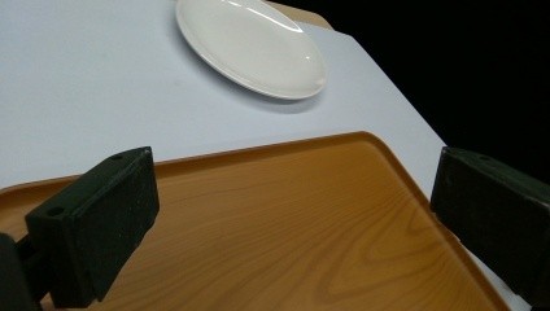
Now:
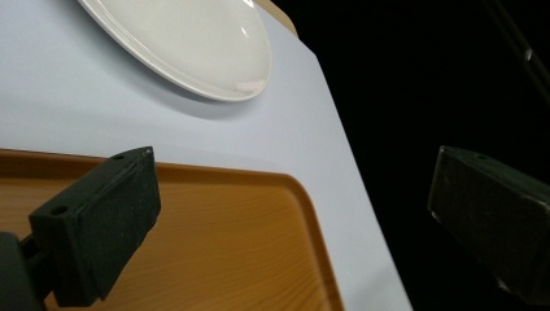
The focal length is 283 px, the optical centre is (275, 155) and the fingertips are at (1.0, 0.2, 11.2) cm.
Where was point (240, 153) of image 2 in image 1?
[324, 127]
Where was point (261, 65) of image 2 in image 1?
[318, 69]
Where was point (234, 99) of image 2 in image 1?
[307, 96]
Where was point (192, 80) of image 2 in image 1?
[276, 91]
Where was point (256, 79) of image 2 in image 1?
[318, 79]
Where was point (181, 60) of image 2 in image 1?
[268, 83]
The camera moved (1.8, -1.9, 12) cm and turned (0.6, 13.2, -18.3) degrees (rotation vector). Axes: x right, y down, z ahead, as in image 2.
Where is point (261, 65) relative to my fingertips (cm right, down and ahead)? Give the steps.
In image 1: (318, 69)
Lens distortion: small, but there's too little parallax to triangulate reliably
Depth by eye ≈ 28.9 cm
Right of the camera = (x − centre x) × depth / focal length = (261 − 275) × 28.9 / 283 = -1.4 cm
Down from the camera = (y − centre y) × depth / focal length = (65 − 155) × 28.9 / 283 = -9.2 cm
Offset = (right, down, depth) − fingertips = (-1.4, -9.2, 28.9) − (1.0, 0.2, 11.2) = (-2.4, -9.4, 17.7) cm
Would the fingertips close on that exact spot? no
